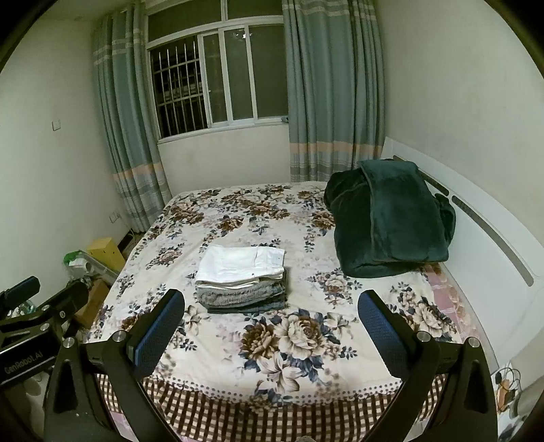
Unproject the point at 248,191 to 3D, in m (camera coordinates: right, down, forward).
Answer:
(-0.128, -0.208, 1.143)

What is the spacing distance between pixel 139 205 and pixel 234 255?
1.218 m

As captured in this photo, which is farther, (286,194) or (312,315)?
(286,194)

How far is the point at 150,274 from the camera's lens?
0.661 metres

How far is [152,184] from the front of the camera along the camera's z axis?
1.245 metres

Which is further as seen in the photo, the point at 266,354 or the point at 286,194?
the point at 286,194

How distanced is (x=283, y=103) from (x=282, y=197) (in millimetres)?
633

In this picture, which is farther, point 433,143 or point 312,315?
point 433,143

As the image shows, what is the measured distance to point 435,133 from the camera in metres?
0.637

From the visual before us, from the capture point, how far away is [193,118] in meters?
1.243

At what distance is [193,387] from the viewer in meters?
0.346

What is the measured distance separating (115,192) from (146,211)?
31.5 centimetres

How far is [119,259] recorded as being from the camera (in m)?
1.070

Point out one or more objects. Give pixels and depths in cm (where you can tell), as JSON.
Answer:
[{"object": "floral bedspread", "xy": [306, 343], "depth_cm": 44.5}, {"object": "white headboard", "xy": [476, 211]}, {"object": "dark green blanket", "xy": [394, 218], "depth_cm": 57.4}]

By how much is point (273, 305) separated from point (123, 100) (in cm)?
144.4

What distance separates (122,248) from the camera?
1.313 m

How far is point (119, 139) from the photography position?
1037mm

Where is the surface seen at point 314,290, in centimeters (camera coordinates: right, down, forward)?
(12.6, 18.3, 58.5)
